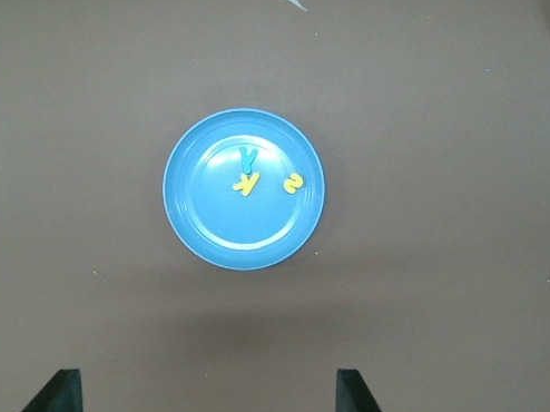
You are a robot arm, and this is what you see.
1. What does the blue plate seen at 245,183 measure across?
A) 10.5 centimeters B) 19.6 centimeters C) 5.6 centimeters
B
